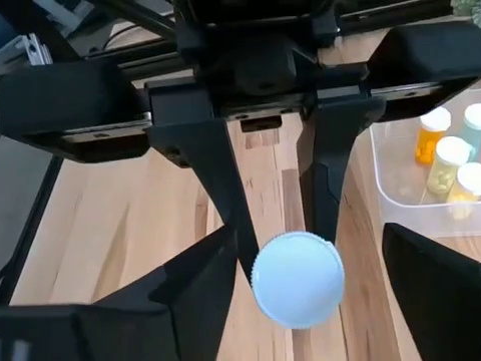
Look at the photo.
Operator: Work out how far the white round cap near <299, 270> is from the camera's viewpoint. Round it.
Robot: Approximately 4 inches.
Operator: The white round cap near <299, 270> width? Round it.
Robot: Approximately 1 inch.
